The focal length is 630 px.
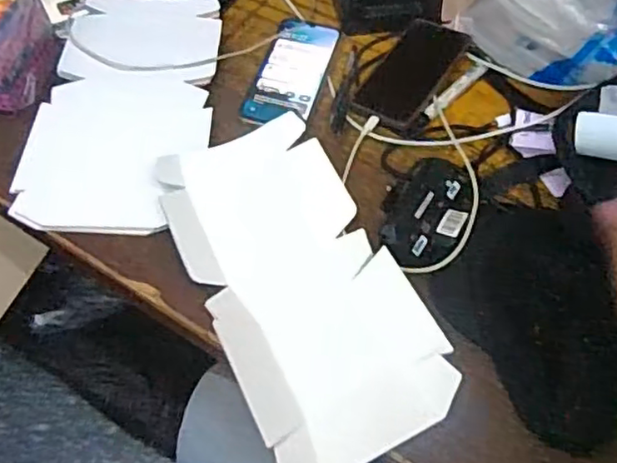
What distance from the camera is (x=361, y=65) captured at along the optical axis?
743 mm

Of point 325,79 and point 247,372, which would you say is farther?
point 325,79

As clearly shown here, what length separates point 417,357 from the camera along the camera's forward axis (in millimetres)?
550

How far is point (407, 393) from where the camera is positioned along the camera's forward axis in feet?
1.780

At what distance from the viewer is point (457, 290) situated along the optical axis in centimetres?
58.7

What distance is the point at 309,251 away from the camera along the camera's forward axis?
0.614 m

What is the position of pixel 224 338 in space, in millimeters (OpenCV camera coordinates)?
(-70, 84, 548)

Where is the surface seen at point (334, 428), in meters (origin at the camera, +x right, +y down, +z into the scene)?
(0.020, 0.150, 0.537)

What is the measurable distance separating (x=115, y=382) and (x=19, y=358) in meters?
0.201

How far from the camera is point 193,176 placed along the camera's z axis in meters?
0.629

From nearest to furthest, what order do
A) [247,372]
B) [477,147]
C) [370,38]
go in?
[247,372] < [477,147] < [370,38]

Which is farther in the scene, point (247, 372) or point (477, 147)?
point (477, 147)

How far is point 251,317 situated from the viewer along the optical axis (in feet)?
1.887

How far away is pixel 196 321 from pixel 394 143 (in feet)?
0.909

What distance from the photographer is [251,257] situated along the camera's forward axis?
0.608 meters

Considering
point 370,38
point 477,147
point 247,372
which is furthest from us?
point 370,38

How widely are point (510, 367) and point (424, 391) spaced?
0.085 metres

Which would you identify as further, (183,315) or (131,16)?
(131,16)

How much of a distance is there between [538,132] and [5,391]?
112.3cm

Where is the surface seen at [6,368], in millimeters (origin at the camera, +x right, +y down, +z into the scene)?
(-596, 258, 1308)

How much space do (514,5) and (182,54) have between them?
0.370 metres

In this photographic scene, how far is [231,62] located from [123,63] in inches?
4.85

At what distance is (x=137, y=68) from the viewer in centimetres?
69.5
